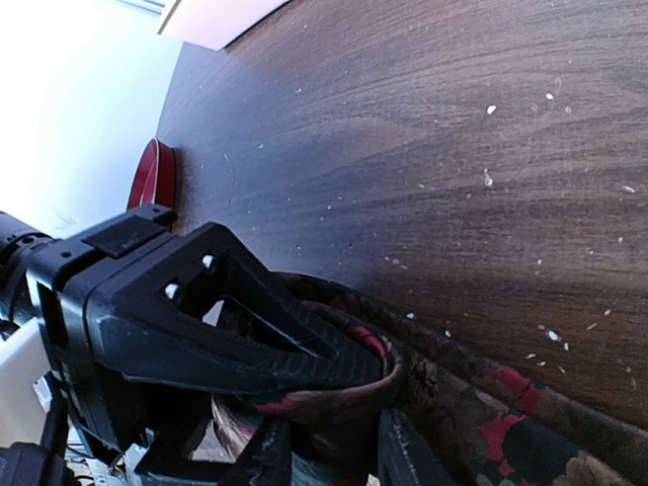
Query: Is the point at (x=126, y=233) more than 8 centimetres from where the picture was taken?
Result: Yes
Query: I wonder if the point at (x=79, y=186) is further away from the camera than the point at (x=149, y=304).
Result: Yes
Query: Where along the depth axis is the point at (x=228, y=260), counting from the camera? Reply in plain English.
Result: Depth: 11.1 centimetres.
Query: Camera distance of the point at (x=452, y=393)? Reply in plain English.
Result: I'd say 9.1 centimetres.
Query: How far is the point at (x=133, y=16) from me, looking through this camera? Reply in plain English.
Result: 58.6 centimetres, roughly.
